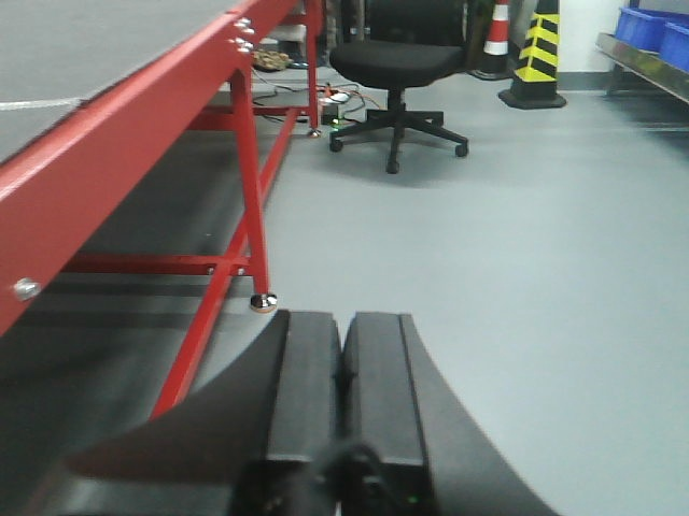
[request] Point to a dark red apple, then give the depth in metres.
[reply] I'd need a view that shows the dark red apple, and this one doesn't.
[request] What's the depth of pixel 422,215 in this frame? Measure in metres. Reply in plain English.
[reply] 1.93 m or so.
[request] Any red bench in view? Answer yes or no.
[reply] yes
